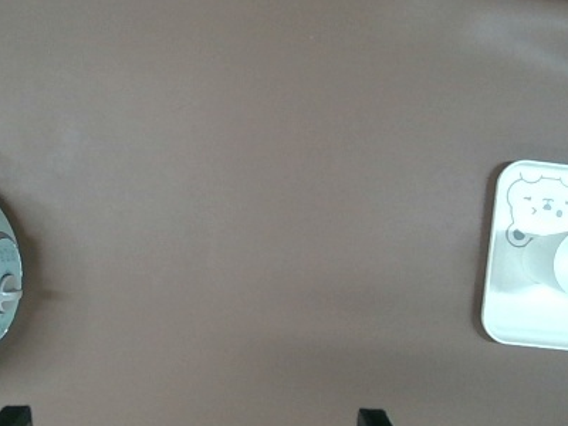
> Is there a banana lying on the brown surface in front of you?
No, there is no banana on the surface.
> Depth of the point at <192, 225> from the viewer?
0.647 meters
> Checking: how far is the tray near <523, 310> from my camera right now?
0.689 meters
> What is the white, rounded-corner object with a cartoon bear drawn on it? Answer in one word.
Tray
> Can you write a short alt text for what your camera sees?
A mostly bare brown surface with a white bear-patterned tray at the right edge and part of a pale round item at the left edge.
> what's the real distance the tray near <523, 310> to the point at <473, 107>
0.252 meters
